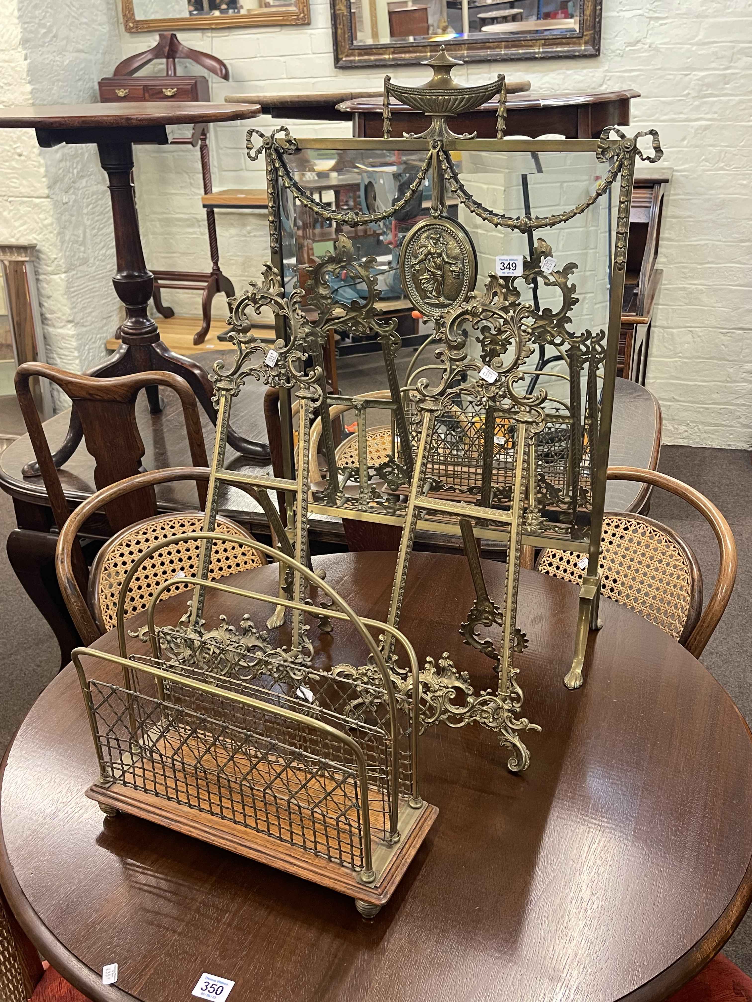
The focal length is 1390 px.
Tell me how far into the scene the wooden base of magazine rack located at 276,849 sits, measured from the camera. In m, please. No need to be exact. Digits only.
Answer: 1.6
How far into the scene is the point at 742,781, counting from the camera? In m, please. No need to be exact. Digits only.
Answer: 1.7
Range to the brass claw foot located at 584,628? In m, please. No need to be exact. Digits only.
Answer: 1.9
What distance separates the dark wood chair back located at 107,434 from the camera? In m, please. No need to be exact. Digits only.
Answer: 2.5
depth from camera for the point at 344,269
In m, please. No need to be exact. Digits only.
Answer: 1.9
